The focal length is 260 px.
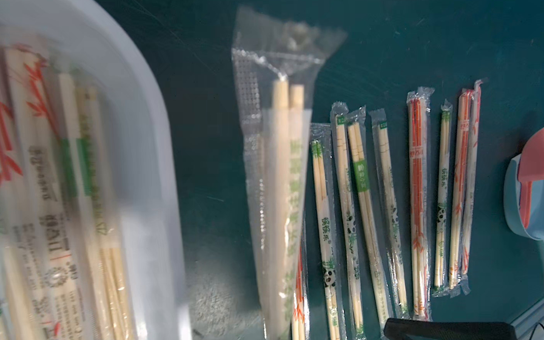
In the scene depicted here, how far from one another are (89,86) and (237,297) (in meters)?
0.15

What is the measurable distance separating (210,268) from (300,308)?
0.287ft

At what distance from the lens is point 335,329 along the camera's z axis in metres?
0.23

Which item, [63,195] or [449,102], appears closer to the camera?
[63,195]

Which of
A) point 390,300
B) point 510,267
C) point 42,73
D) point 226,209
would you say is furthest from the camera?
point 510,267

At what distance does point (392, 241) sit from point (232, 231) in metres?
0.17

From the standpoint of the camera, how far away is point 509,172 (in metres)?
0.36

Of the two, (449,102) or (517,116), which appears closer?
(449,102)

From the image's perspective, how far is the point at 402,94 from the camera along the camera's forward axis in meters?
0.25

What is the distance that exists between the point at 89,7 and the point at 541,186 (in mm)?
576

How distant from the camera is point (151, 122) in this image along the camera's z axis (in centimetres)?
10.5

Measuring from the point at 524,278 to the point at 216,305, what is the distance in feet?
1.79

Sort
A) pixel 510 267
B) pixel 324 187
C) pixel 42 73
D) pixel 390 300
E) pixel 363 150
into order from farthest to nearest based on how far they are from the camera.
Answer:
pixel 510 267, pixel 390 300, pixel 363 150, pixel 324 187, pixel 42 73

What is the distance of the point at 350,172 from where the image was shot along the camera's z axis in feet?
0.76

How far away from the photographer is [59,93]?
134 mm

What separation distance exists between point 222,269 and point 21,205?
11.3 centimetres

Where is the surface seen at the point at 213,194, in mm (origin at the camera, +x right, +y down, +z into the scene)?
(-40, 17, 176)

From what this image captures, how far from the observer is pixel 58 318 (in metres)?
0.14

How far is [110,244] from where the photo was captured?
0.15 meters

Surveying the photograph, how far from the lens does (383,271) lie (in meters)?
0.26

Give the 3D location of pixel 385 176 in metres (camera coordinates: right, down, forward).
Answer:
(0.110, 0.007, 0.250)

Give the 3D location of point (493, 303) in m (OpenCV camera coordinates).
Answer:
(0.346, 0.195, 0.379)
